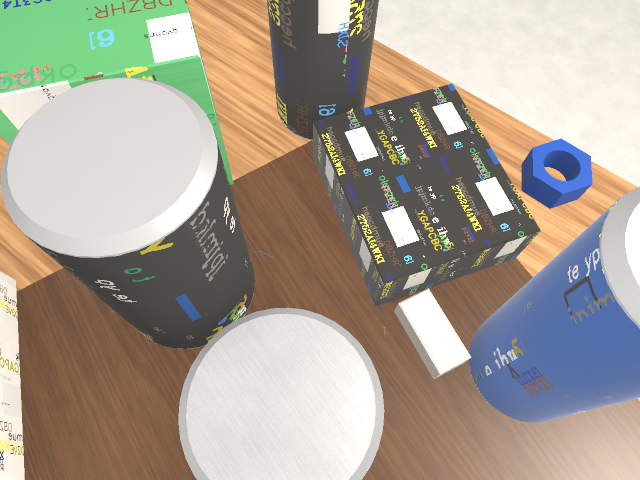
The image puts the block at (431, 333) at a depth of 24.1 centimetres.
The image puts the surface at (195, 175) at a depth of 15.2 centimetres.
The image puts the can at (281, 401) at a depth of 20.8 centimetres.
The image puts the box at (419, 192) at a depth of 25.1 centimetres.
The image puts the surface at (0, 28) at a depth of 20.8 centimetres.
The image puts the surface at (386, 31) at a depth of 163.6 centimetres.
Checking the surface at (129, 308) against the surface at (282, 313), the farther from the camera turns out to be the surface at (282, 313).
